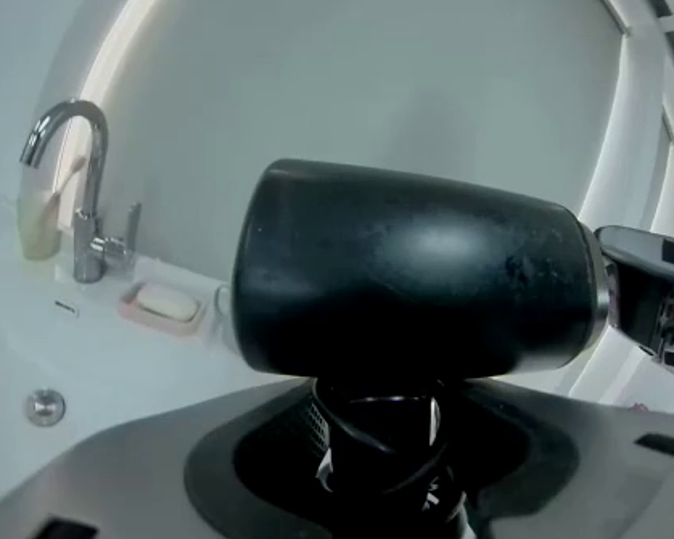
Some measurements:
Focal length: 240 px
What's the distance from my viewpoint to point (203, 103)? No need to be exact. Answer in a sentence.
Answer: The distance between the lens and point (203, 103) is 44 cm.
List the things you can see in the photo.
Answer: A chrome faucet, a sink with a drain, a bar of soap in a pink dish, a cup with a toothbrush, a lit mirror and a large black rounded object held by a gripper.
Which is nearer to the camera, would you say: the soap dish seen at (166, 309) or point (298, 227)? Answer in a sentence.
Answer: Weighing the soap dish seen at (166, 309) against point (298, 227) for camera distance, the nearer is point (298, 227).
Of point (428, 121) and point (219, 53), which has the smaller depth? Answer in a sentence.
Answer: Between point (219, 53) and point (428, 121), the nearer to the camera turns out to be point (219, 53).
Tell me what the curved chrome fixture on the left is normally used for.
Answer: Dispensing water
I want to know how far point (417, 193) is from the camera. No need to be exact. Answer in a sentence.
Answer: The distance from the camera to point (417, 193) is 8 cm.
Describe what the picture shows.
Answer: A gripper holds a large black rounded object in front of a white bathroom sink with a faucet, soap and a mirror with a lit edge.
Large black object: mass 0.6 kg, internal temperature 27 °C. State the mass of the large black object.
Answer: 0.6 kg
